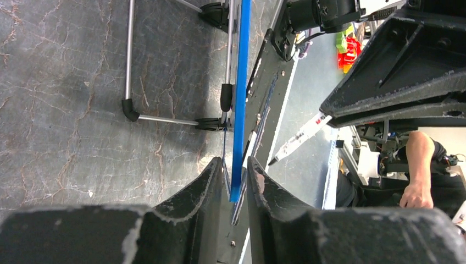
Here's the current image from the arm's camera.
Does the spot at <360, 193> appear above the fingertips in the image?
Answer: No.
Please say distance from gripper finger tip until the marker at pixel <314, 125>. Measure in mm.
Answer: Close to 70 mm.
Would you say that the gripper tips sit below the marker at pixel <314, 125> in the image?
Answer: Yes.
